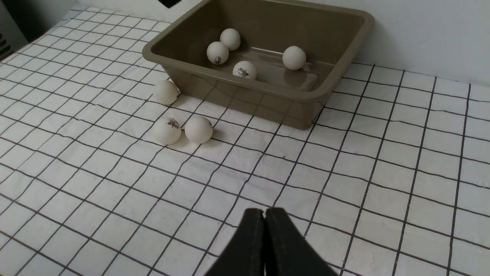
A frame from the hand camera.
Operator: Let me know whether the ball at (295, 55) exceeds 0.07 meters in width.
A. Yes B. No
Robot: B.
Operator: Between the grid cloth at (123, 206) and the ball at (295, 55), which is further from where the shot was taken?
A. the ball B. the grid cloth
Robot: A.
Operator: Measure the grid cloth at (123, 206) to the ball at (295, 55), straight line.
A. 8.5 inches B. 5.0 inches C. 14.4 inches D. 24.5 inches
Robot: C.
